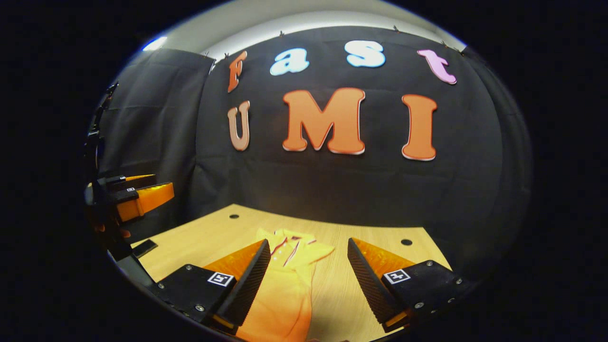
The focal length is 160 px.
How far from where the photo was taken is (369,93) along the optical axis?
50.1 cm

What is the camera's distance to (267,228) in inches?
25.76

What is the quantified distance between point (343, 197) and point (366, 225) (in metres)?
0.215

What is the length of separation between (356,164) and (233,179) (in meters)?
0.735

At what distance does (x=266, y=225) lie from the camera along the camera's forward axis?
674mm

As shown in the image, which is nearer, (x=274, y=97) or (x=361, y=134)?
(x=361, y=134)

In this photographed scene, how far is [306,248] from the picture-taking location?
0.492 meters

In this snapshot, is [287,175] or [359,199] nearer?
[359,199]

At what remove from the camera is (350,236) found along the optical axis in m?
0.579

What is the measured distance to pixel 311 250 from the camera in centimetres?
47.9

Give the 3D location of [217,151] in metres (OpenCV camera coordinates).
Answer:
(-0.554, -0.167, 0.841)

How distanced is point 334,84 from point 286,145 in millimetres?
385

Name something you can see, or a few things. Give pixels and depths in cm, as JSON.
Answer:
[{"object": "wooden table", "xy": [209, 232], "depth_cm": 54.3}, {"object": "yellow-orange polo shirt", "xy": [285, 280], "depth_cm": 32.1}]

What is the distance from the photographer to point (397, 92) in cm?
45.4

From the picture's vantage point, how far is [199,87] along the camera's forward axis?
72.1 cm

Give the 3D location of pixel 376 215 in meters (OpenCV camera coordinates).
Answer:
(0.346, 0.223, 0.649)

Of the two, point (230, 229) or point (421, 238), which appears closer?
point (421, 238)

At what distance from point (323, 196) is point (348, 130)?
0.361 m
